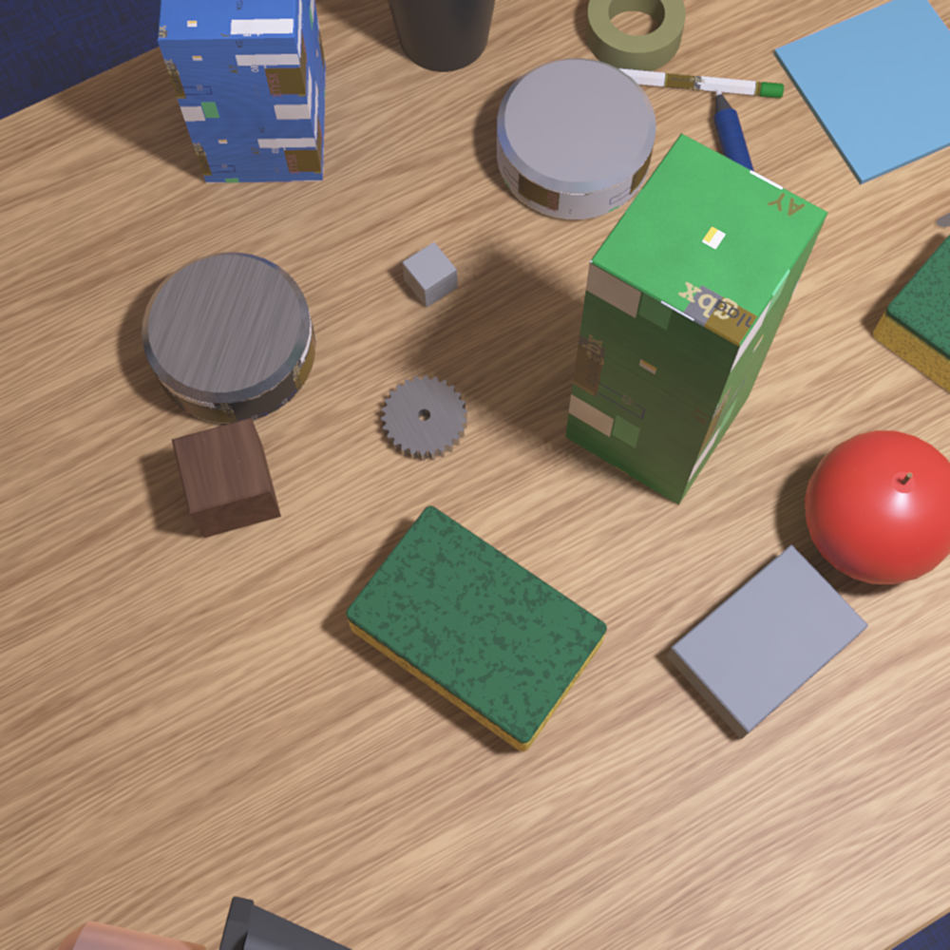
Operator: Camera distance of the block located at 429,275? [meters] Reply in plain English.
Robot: The depth of the block located at 429,275 is 0.737 metres.
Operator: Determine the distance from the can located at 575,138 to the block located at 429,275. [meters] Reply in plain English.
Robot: As the crow flies, the can located at 575,138 to the block located at 429,275 is 0.107 metres.
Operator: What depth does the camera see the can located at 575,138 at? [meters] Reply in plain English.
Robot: The estimated depth of the can located at 575,138 from the camera is 0.748 metres.
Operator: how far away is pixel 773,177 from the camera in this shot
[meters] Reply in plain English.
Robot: The z-distance from the camera to pixel 773,177 is 0.780 metres.
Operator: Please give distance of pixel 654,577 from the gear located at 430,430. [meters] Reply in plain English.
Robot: The real-world distance between pixel 654,577 and the gear located at 430,430 is approximately 0.134 metres.
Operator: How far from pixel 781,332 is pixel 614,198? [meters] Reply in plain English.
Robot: Pixel 614,198 and pixel 781,332 are 0.114 metres apart.
